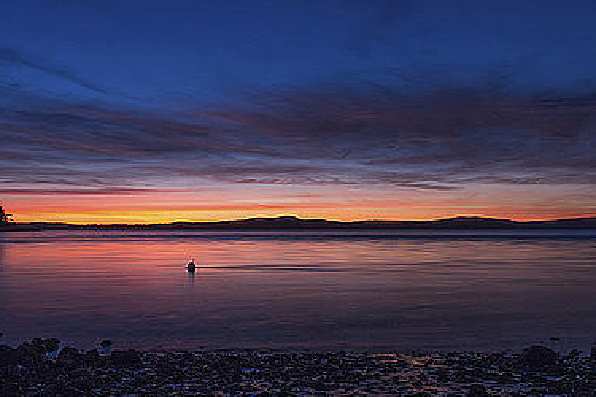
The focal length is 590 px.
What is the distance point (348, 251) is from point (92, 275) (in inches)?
1091

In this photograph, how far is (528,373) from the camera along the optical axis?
10.0 meters

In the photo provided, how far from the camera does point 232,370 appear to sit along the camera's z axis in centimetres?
964

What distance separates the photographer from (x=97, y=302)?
1798 cm

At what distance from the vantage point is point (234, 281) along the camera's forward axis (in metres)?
24.7

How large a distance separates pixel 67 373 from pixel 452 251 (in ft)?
153

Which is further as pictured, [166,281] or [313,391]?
[166,281]

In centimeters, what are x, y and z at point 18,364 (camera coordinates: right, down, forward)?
(-487, 290, 960)

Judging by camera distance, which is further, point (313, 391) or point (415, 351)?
point (415, 351)

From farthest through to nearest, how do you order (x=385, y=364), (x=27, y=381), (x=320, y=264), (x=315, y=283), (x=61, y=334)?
(x=320, y=264) → (x=315, y=283) → (x=61, y=334) → (x=385, y=364) → (x=27, y=381)

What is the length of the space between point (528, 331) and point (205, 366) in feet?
27.4

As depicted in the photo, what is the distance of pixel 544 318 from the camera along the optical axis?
53.9ft

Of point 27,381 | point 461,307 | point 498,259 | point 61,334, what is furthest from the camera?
point 498,259

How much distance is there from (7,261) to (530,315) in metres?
31.7

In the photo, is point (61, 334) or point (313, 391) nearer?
point (313, 391)

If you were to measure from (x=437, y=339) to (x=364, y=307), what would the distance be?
4.48 m

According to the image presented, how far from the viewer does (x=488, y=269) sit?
32.9 metres

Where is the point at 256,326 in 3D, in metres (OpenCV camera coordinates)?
(-1.03, 3.17, 14.31)

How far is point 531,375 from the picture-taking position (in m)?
9.89

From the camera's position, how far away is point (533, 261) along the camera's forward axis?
40416mm

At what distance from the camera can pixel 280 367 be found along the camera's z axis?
10.0 m

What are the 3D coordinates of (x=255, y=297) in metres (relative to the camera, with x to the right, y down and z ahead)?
(-1.45, 3.34, 19.45)

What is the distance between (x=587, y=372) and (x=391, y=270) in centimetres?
2059
